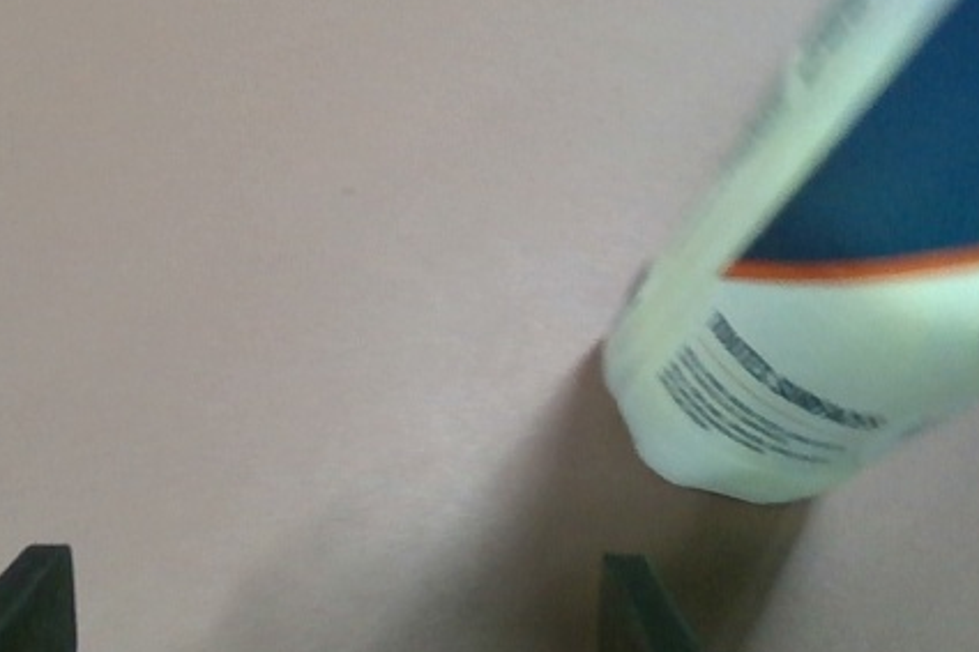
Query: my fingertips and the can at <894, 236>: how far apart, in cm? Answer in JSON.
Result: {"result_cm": 11.4}
